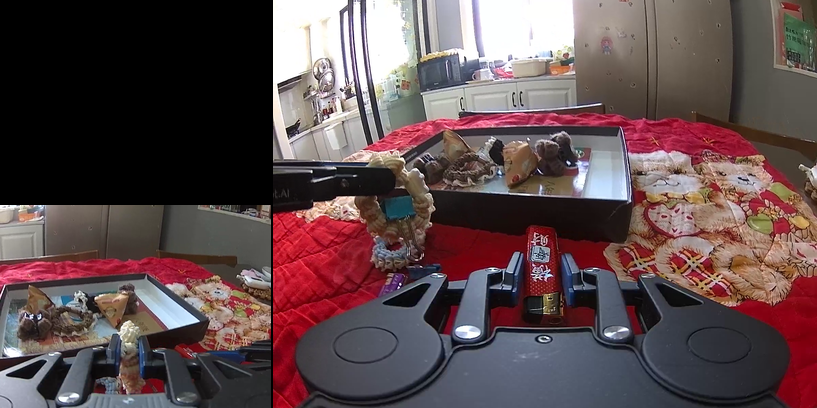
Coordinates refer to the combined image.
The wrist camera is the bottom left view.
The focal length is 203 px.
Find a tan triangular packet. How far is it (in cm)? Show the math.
Location: (114, 309)
Edges: (102, 314), (128, 298)
Apparent size = sqrt((128 - 102)**2 + (314 - 298)**2) = 31 px
Real size ~ 5.1 cm
Distance from the camera = focal length * real size / apparent size = 203 * 5.1 / 31 = 33.4 cm
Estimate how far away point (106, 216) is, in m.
1.383
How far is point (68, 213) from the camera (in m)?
1.266
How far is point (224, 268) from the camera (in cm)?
81.1
